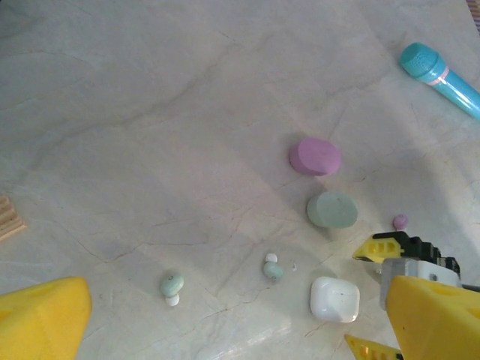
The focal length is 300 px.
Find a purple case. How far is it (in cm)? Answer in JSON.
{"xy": [314, 156], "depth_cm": 33.6}
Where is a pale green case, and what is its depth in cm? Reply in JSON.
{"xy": [331, 211], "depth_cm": 32.8}
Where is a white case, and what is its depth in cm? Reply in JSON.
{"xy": [335, 298], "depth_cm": 31.7}
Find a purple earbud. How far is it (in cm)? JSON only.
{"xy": [401, 221], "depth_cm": 38.8}
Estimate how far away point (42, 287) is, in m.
0.077
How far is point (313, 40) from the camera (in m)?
0.412
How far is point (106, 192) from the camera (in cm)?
26.7
